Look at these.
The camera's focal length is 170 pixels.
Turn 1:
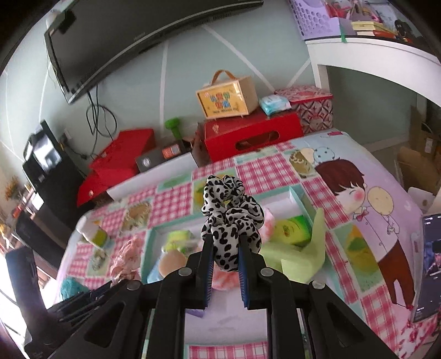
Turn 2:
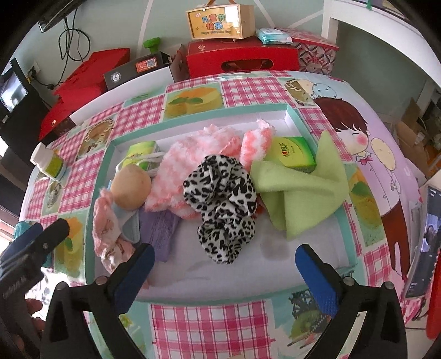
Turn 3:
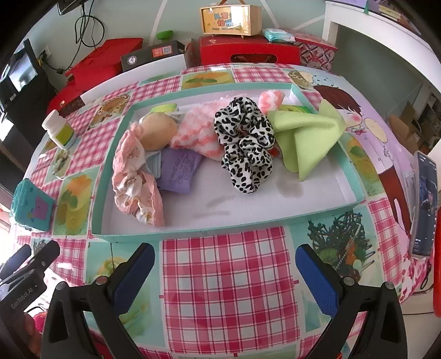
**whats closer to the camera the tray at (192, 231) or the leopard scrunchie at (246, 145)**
the tray

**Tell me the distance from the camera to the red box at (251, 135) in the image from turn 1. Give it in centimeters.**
52.3 centimetres

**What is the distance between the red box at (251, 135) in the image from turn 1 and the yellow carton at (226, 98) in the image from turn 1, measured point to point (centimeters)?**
17.6 centimetres

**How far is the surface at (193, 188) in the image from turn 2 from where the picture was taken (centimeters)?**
12.8 centimetres

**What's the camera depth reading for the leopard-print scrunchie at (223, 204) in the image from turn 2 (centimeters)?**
14.3 centimetres

